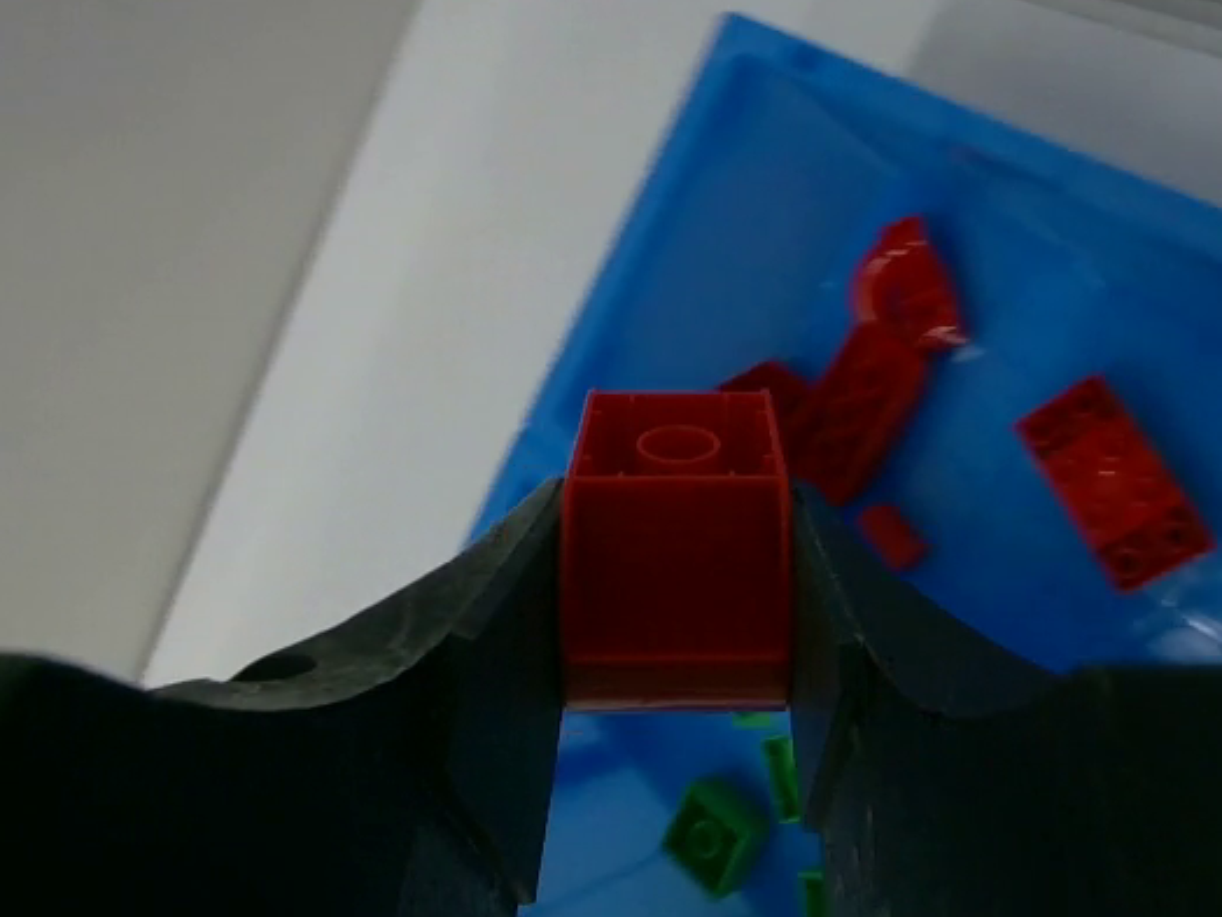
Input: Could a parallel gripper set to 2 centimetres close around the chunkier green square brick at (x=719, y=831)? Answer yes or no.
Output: no
